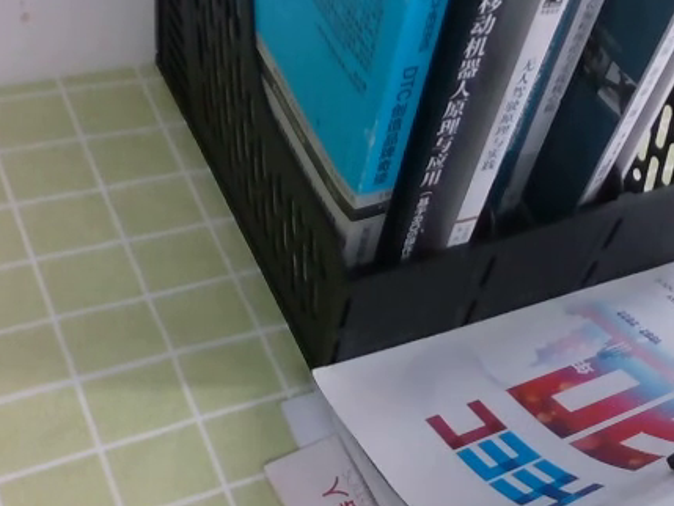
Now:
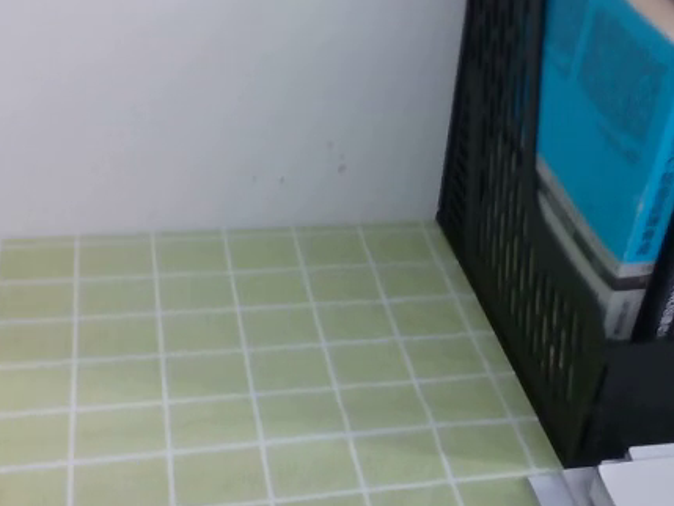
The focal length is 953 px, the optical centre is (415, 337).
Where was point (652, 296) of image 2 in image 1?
[394, 220]
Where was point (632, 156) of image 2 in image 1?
[358, 80]
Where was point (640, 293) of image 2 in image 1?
[380, 218]
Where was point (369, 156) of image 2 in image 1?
[57, 1]
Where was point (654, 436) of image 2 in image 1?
[408, 340]
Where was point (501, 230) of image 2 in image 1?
[228, 106]
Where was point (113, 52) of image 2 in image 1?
out of view
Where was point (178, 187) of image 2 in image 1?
out of view
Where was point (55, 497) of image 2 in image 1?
out of view
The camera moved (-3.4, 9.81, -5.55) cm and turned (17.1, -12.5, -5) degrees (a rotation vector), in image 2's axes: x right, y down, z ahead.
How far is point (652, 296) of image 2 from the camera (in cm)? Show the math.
Match in image 1: (394, 220)
Lens distortion: small
Corrected for the turn = (394, 220) rotated by (-17.1, 12.5, 5) degrees = (604, 516)
Shift in y = 516 - 296 = 220 px
Pixels from centre = 516 - 337 = 179 px
Depth = (focal length × move down - pixels from centre × move ahead) / shift = (953 × 9.81 - 179 × (-5.55)) / 220 = (9348.93 - (-993.45)) / 220 = 10342.38 / 220 = 47.0 cm
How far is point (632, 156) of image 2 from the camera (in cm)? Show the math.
Match in image 1: (358, 80)
Lens distortion: small
Corrected for the turn = (358, 80) rotated by (-17.1, 12.5, 5) degrees = (577, 375)
Shift in y = 375 - 156 = 219 px
Pixels from centre = 375 - 337 = 38 px
Depth = (focal length × move down - pixels from centre × move ahead) / shift = (953 × 9.81 - 38 × (-5.55)) / 219 = (9348.93 - (-210.9)) / 219 = 9559.83 / 219 = 43.7 cm
